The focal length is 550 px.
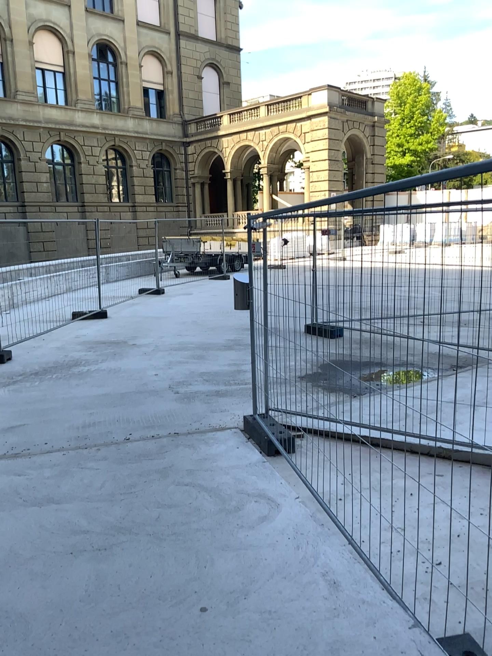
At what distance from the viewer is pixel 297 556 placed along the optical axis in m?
2.60

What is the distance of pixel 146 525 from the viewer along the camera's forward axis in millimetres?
3021

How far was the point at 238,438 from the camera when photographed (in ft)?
15.5

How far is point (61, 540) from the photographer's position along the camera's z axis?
9.47 ft

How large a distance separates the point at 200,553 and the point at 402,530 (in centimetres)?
127

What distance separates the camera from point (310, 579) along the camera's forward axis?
94.3 inches

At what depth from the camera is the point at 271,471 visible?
153 inches

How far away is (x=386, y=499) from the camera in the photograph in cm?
357

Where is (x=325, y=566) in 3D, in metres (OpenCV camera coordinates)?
(0.37, 1.13, 2.50)

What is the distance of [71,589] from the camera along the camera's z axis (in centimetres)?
239

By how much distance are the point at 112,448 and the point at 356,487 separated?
1975 millimetres

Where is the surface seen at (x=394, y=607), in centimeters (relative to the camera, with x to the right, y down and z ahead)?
(61, 117, 223)

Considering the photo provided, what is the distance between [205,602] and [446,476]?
7.07 feet

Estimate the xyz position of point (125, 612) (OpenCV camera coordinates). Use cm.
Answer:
(-48, 118, 220)

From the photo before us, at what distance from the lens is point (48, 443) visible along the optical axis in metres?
4.65
